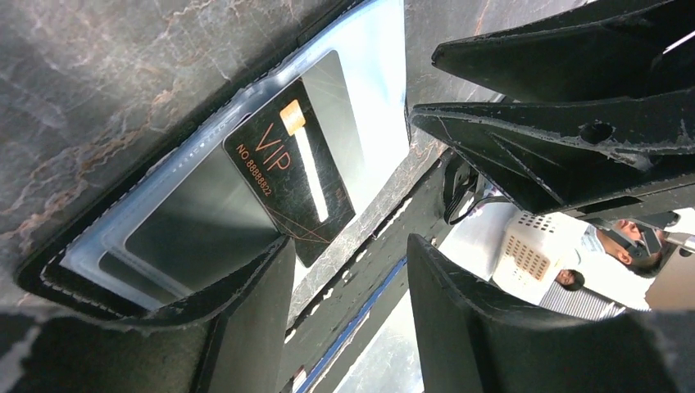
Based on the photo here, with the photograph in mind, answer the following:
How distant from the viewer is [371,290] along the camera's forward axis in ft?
0.889

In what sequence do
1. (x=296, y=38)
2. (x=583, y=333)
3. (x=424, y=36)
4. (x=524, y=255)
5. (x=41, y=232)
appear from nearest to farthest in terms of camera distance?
(x=583, y=333) < (x=41, y=232) < (x=296, y=38) < (x=424, y=36) < (x=524, y=255)

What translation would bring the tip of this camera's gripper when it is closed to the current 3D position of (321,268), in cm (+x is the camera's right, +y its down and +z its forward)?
(-1.6, 2.1, 5.0)

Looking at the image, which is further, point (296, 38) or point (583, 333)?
point (296, 38)

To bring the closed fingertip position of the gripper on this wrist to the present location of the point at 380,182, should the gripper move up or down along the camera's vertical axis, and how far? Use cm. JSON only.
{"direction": "up", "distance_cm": 2.7}

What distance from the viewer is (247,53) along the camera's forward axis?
0.111 m

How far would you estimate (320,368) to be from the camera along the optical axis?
0.248 meters

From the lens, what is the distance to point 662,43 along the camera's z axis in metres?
0.131

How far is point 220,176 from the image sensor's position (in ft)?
0.359

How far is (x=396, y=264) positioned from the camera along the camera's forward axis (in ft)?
0.950

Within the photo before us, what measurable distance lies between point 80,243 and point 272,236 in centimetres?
6.4

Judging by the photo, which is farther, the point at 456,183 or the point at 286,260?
the point at 456,183

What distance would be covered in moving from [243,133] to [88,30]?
0.044m

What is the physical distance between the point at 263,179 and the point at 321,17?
0.206ft

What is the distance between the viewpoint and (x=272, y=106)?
115 mm

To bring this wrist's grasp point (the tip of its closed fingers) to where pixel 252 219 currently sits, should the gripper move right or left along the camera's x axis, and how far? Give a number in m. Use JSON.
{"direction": "left", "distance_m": 0.034}

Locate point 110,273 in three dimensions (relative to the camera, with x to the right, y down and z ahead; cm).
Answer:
(-6.6, 2.1, 9.5)

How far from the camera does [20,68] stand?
72 mm

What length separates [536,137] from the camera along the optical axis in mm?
146

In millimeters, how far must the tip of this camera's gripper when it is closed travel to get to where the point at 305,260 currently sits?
30

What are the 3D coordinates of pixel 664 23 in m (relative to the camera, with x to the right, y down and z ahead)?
(0.110, -0.062, 0.125)

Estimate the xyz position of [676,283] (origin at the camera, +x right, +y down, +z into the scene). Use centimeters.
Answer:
(77.8, 20.7, 84.5)

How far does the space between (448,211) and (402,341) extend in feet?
0.578

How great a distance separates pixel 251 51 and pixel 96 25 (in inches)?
1.66

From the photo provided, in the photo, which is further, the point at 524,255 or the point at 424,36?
the point at 524,255

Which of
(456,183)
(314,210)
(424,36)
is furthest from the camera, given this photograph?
(456,183)

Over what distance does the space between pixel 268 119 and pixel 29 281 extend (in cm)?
7.6
